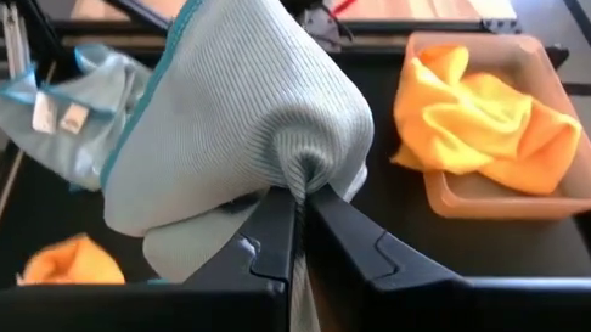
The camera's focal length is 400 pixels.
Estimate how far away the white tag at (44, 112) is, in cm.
54.1
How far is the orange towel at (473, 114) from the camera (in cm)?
46.6
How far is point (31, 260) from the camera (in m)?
0.449
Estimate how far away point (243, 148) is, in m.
0.096
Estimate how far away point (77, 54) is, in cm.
56.8
